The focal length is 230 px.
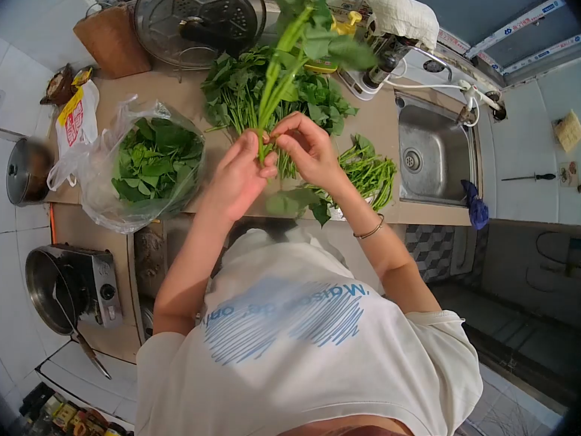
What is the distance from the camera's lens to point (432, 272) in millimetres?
1765

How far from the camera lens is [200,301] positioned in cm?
31.0

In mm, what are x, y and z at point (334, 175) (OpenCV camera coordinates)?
(62, -58, 314)

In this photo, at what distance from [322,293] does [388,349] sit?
96mm

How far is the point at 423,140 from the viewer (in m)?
0.832

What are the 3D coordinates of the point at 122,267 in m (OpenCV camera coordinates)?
(-0.608, 0.190, 0.663)

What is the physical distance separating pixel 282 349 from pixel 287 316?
0.124ft

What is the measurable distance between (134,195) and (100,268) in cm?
42.9

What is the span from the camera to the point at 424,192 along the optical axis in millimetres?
837

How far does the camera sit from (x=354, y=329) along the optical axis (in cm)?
20.1

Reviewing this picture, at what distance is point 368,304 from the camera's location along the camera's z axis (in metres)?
0.224

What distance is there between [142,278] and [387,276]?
1.074 meters

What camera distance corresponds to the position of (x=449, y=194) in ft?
2.689

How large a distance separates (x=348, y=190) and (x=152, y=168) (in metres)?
0.402

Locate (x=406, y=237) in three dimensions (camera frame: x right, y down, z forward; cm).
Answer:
(85.3, 15.0, 153.9)

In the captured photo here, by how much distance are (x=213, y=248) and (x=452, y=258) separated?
226.8cm

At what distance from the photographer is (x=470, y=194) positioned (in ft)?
2.264

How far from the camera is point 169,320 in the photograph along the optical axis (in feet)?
0.970
